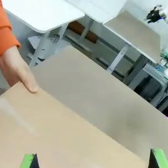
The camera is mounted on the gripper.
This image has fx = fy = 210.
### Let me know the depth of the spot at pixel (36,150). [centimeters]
33.5 cm

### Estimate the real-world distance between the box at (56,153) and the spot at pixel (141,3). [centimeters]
305.6 cm

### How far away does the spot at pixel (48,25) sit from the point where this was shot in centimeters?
95.2 cm

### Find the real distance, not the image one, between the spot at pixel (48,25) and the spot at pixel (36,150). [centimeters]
73.9 cm

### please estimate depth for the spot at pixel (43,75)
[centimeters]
66.2 cm

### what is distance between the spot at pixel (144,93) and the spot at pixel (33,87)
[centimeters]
196.0 cm

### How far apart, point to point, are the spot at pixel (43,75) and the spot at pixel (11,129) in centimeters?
34.0 cm

